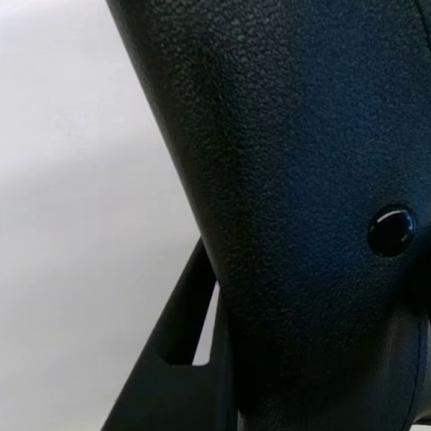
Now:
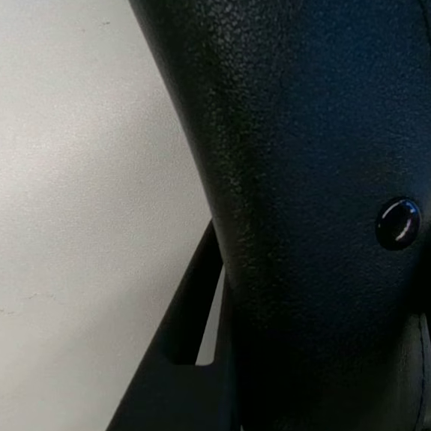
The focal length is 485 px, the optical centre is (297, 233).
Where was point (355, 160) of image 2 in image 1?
moved
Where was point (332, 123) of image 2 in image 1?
moved
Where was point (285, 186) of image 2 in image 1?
moved
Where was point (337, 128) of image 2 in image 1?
moved
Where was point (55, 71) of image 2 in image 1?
out of view
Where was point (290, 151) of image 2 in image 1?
moved
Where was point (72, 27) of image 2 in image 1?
out of view
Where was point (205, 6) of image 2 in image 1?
on the gripper
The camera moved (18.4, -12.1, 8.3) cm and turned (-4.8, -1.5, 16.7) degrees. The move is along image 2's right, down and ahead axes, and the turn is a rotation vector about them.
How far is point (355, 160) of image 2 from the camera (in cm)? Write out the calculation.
In image 1: it moved, so can't triangulate
Depth by eye ≈ 9.1 cm
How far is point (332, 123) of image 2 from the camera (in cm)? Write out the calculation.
In image 1: it moved, so can't triangulate
Depth by eye ≈ 8.7 cm
